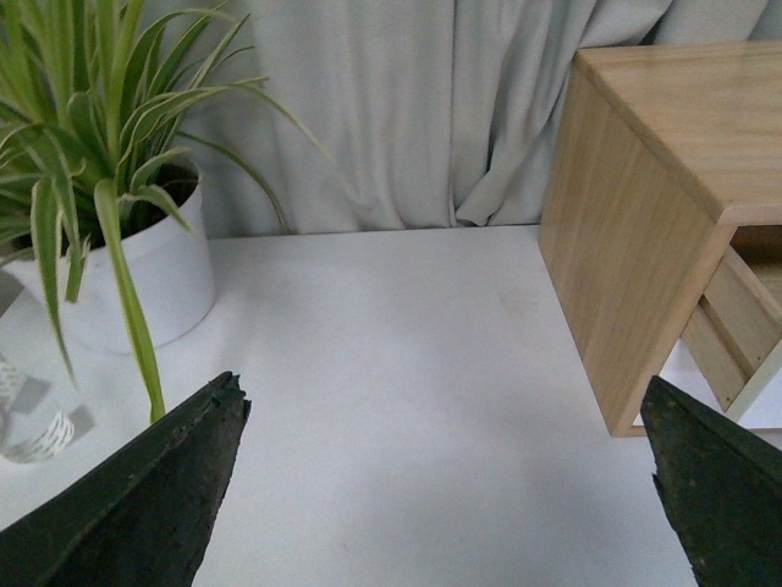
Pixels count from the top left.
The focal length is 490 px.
Is the drawer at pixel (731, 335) positioned to the left or right of the gripper in this frame?
Right
Along the approach direction, how far must the gripper still advance to reach the drawer? Round it. Don't use digits.
Thirteen centimetres
